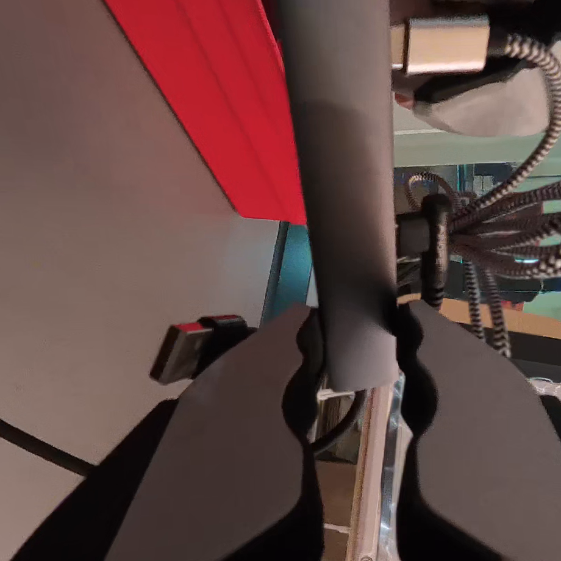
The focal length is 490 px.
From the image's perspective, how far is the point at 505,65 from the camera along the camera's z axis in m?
0.109

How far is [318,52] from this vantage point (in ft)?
0.323

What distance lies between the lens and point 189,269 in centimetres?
41.3

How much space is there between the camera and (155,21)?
33.2 centimetres

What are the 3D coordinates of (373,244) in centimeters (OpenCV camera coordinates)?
(2.3, -0.8, 11.6)

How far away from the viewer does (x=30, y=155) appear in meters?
0.286

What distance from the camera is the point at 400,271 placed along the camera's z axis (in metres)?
0.137

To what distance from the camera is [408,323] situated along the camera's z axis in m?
0.118

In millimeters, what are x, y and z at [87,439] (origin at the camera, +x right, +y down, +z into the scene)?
(-111, 98, 310)

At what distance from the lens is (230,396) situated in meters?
0.096

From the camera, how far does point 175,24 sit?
1.072 feet
